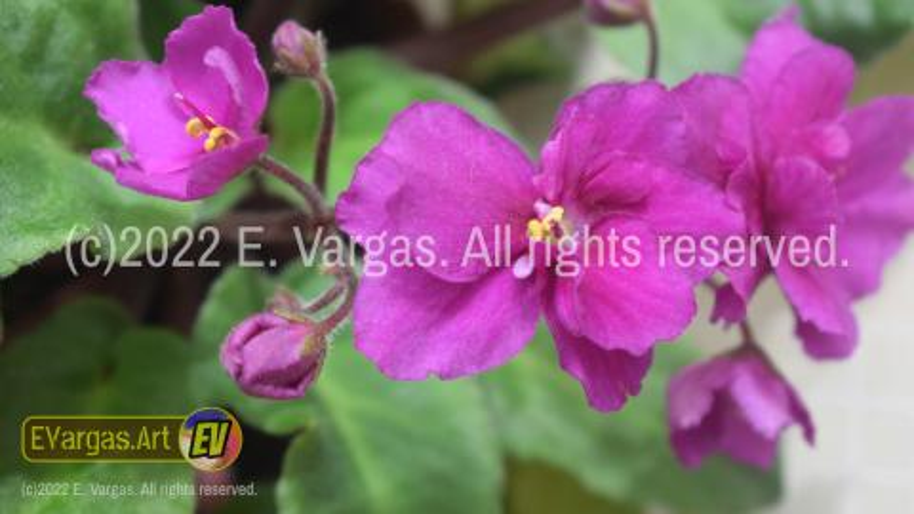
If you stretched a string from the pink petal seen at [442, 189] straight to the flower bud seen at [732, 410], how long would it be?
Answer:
~6 cm
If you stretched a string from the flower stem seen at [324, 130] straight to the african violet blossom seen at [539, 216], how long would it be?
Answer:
~3 cm
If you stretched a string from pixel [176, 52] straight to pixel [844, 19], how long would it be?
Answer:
~11 cm
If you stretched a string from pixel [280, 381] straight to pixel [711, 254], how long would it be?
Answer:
~5 cm
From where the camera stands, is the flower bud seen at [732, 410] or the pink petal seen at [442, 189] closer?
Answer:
The pink petal
